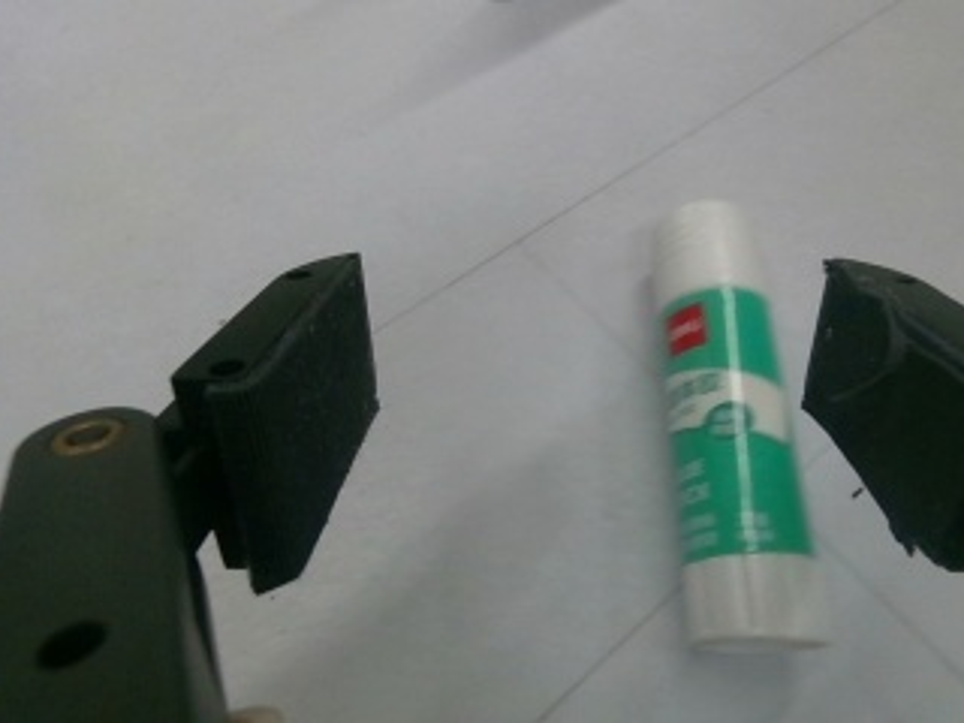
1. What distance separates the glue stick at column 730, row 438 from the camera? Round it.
Roughly 13 cm.
